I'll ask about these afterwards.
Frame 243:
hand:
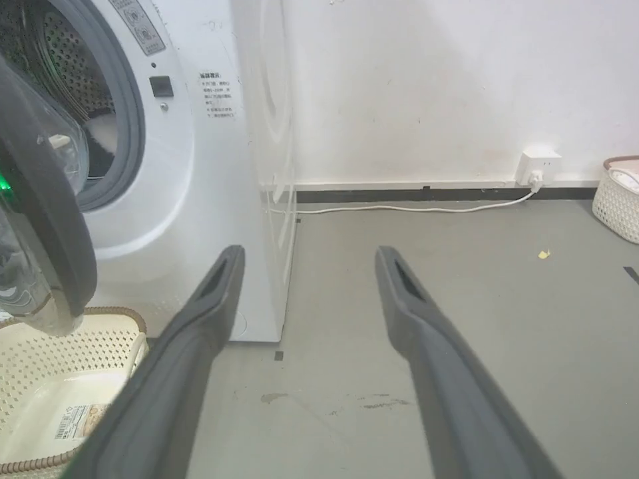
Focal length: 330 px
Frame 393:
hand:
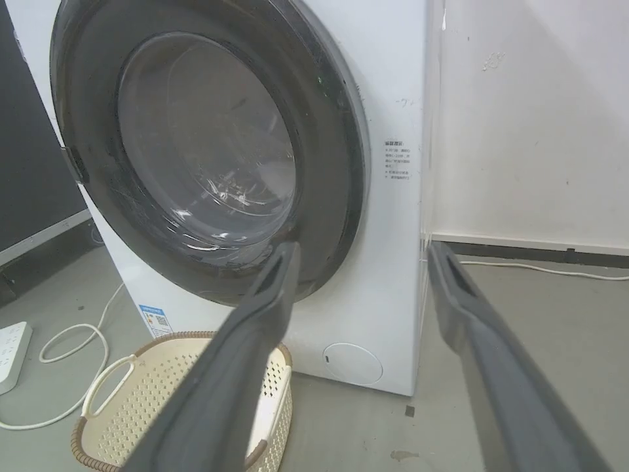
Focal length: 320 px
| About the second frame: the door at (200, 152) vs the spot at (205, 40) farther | The door at (200, 152) |
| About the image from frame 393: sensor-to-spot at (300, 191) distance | 16 inches |
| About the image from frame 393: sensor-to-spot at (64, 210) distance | 47 inches |
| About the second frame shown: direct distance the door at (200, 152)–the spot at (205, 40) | 8 inches |
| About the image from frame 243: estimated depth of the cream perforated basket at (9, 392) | 20 inches |
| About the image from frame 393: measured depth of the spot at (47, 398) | 29 inches |
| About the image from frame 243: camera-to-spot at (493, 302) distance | 28 inches |
